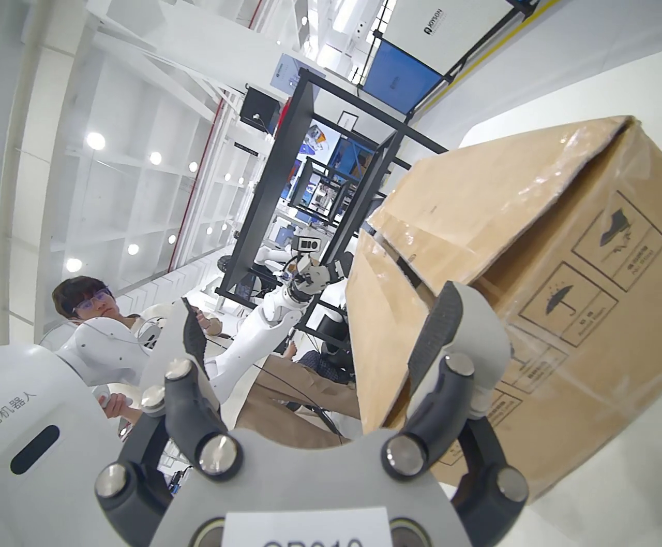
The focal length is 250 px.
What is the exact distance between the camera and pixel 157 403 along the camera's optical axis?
7.2 centimetres

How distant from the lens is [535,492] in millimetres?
183

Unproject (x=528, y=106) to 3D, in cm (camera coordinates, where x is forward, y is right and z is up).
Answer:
(42.0, 36.6, 28.9)

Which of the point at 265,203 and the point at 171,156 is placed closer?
the point at 265,203

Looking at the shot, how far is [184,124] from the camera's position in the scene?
464.3 centimetres

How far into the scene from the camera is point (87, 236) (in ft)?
12.085

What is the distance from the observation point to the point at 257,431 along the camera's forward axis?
784mm

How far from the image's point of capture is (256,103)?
144.48 inches

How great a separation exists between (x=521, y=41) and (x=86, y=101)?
16.541ft

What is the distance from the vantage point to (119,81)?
3423mm

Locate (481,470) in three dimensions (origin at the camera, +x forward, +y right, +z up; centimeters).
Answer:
(6.5, 4.3, -5.5)

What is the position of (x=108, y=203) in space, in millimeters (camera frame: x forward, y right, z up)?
(3892, -3489, 1037)

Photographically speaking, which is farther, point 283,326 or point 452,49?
point 452,49

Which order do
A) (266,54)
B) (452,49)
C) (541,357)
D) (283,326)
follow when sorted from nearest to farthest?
(541,357), (283,326), (452,49), (266,54)

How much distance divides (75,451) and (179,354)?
423mm

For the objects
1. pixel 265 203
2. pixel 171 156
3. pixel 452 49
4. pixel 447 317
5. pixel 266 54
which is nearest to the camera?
pixel 447 317

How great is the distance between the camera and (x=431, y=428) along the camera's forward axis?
0.203 ft

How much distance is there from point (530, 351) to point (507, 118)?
1.766ft

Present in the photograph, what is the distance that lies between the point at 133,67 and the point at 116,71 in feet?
0.820

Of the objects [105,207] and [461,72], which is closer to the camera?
[461,72]

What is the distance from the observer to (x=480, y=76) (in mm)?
2214

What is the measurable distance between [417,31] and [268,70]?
2.075 m

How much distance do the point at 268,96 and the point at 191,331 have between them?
4473 millimetres
